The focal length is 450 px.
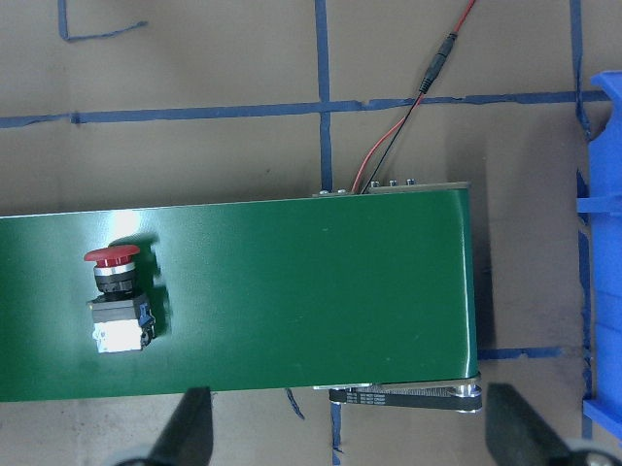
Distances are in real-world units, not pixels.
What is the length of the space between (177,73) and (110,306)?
0.223 metres

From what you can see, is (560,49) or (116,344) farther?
(560,49)

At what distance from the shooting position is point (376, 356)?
0.358 m

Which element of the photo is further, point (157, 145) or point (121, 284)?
point (157, 145)

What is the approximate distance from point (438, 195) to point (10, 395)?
14.99 inches

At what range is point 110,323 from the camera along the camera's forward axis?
1.123 feet

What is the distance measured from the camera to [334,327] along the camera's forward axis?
14.14 inches

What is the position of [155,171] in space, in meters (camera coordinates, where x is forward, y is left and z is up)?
(0.427, 0.149, 0.058)

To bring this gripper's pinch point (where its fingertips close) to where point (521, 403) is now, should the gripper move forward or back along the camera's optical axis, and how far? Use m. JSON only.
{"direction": "back", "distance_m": 0.032}

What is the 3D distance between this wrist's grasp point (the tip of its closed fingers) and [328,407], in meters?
0.294

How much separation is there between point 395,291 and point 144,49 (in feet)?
1.046

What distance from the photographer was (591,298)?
0.423m

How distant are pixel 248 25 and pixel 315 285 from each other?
0.251 m

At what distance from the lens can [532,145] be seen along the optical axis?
1.378 feet

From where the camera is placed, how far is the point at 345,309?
35.9 centimetres

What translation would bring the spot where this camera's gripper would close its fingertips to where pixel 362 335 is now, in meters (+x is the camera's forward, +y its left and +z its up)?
(0.198, -0.027, -0.024)

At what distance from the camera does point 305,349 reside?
36.0cm

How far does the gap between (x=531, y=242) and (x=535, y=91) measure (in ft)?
0.459

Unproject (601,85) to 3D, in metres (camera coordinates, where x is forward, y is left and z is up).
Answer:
(0.369, -0.236, 0.121)

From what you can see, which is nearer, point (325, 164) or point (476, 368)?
point (476, 368)

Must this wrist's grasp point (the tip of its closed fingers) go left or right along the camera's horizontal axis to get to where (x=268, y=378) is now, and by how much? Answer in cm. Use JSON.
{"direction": "left", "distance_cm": 4.7}

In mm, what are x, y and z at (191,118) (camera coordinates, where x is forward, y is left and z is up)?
(424, 114, 107)

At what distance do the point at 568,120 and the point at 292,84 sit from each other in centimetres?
25.9

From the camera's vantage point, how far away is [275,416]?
434 millimetres

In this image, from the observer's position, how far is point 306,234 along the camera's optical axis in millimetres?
357
